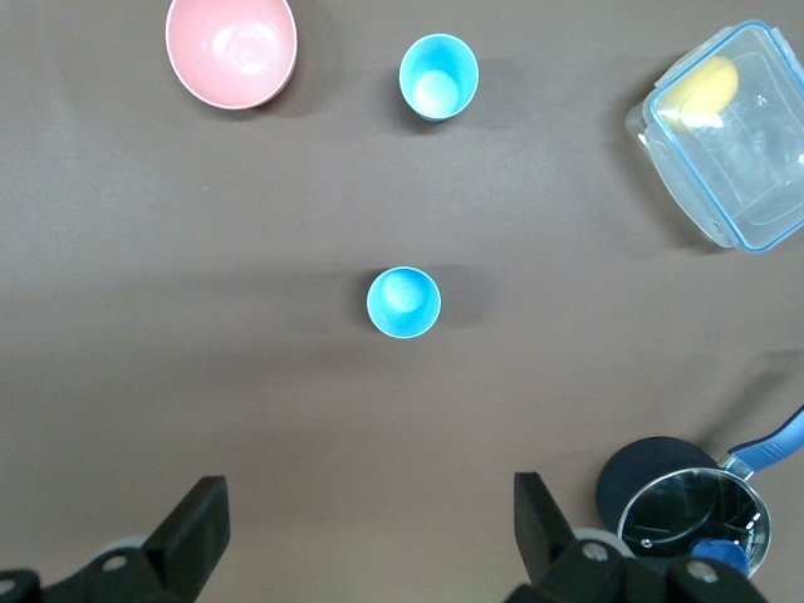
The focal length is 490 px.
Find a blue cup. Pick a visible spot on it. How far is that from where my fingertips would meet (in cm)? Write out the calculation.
Where the fingertips would meet: at (373, 480), depth: about 16.4 cm
Blue cup: at (440, 74), depth: about 53.1 cm
Forward = object depth - fingertip depth = 53.1 - 16.4 = 36.7 cm
Right of the fingertips: about 4.9 cm
Down from the fingertips: about -31.1 cm
Straight-line distance = sqrt(forward^2 + right^2 + down^2) = sqrt(36.7^2 + 4.9^2 + (-31.1)^2) = 48.4 cm
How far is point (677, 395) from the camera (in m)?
0.605
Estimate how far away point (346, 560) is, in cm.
66.7
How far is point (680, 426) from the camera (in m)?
0.614
